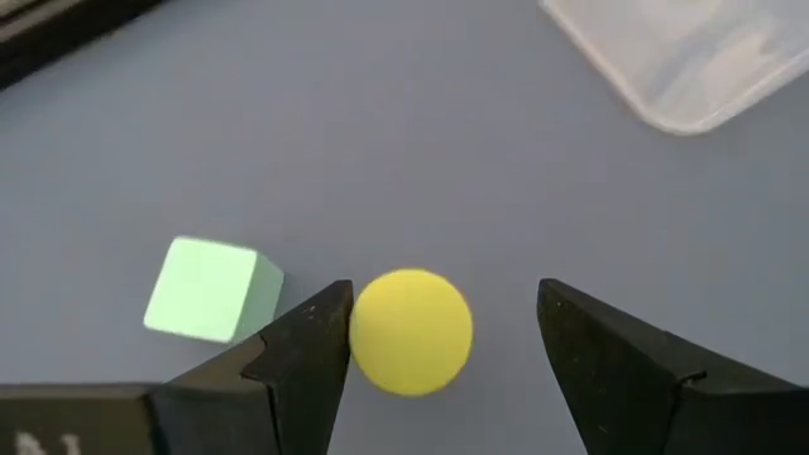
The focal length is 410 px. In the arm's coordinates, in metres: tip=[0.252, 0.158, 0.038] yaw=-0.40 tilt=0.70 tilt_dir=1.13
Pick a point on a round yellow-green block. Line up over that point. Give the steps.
Round yellow-green block: at (411, 331)
Going straight down, the gripper lands at: (445, 302)
Offset right in the picture ≈ -0.010 m
Offset up in the picture ≈ -0.009 m
Picture right, in the arm's axes = (cos(yaw), sin(yaw)) = (cos(-0.40), sin(-0.40)) = (0.921, -0.389)
Picture up, in the arm's axes = (-sin(yaw), cos(yaw)) = (0.389, 0.921)
Move = offset right * picture right + offset up * picture up = -0.010 * (0.921, -0.389) + (-0.009) * (0.389, 0.921) = (-0.013, -0.004) m
Target = tip + move = (0.252, 0.158) + (-0.013, -0.004) = (0.239, 0.154) m
Distance to move = sqrt((-0.013)^2 + (-0.004)^2) = 0.014 m
Lined up before moving (within 0.02 m)? 0.014 < 0.02, so yes
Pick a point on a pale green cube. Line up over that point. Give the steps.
Pale green cube: at (207, 290)
Going straight down, the gripper lands at: (445, 302)
Offset right in the picture ≈ -0.073 m
Offset up in the picture ≈ 0.008 m
Picture right, in the arm's axes = (cos(yaw), sin(yaw)) = (cos(-0.40), sin(-0.40)) = (0.921, -0.389)
Picture up, in the arm's axes = (-sin(yaw), cos(yaw)) = (0.389, 0.921)
Move = offset right * picture right + offset up * picture up = -0.073 * (0.921, -0.389) + 0.008 * (0.389, 0.921) = (-0.064, 0.036) m
Target = tip + move = (0.252, 0.158) + (-0.064, 0.036) = (0.188, 0.194) m
Distance to move = sqrt((-0.064)^2 + 0.036^2) = 0.073 m
Lined up before moving (within 0.02 m)? 0.073 >= 0.02, so no
